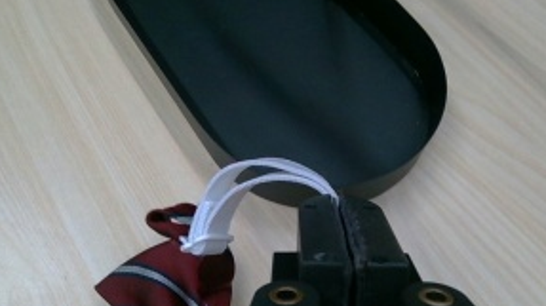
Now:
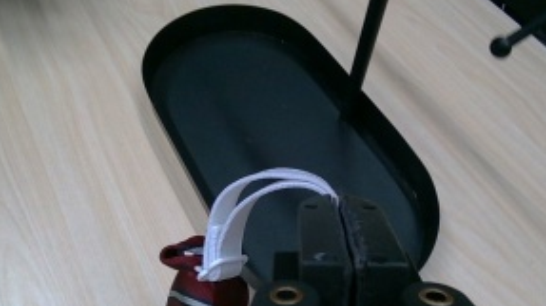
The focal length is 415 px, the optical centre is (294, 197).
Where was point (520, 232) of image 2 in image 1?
[538, 108]
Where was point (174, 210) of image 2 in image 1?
[140, 106]
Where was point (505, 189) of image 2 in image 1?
[519, 63]
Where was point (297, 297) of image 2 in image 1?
on the gripper
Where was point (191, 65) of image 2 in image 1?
out of view
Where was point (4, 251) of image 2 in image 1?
out of view
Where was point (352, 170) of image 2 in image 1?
[343, 51]
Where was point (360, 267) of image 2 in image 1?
on the gripper
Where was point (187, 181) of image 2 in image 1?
[153, 74]
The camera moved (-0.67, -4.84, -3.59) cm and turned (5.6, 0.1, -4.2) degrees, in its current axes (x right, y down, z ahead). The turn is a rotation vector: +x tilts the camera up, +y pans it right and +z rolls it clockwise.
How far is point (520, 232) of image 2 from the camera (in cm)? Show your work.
Match in image 1: (538, 108)
Lens distortion: small
Corrected for the turn = (538, 108) rotated by (-5.6, -0.1, 4.2) degrees = (538, 167)
Parallax in y = 167 − 232 = -65 px
Pixels from centre = 167 − 197 = -30 px
Depth = (focal length × move down − pixels from centre × move ahead) ÷ parallax = (415 × (-4.84) − (-30) × (-3.59)) ÷ (-65) = (-2008.6 − 107.7) ÷ (-65) = -2116.3 ÷ (-65) = 32.6 cm
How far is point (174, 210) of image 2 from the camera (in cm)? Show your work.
Match in image 1: (140, 106)
Lens distortion: small
Corrected for the turn = (140, 106) rotated by (-5.6, -0.1, 4.2) degrees = (147, 137)
Parallax in y = 137 − 210 = -73 px
Pixels from centre = 137 − 197 = -60 px
Depth = (focal length × move down − pixels from centre × move ahead) ÷ parallax = (415 × (-4.84) − (-60) × (-3.59)) ÷ (-73) = (-2008.6 − 215.4) ÷ (-73) = -2224 ÷ (-73) = 30.5 cm
